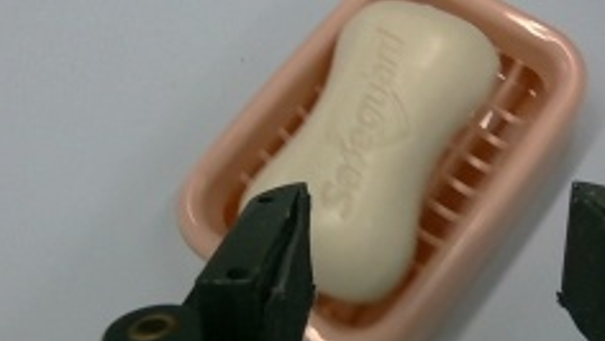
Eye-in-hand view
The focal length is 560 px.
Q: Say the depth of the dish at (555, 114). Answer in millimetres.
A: 157
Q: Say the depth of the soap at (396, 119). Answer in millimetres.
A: 162
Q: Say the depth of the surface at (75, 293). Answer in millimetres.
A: 210
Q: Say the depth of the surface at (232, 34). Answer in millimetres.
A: 238
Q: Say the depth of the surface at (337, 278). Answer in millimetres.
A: 158
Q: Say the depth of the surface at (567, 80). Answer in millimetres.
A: 159
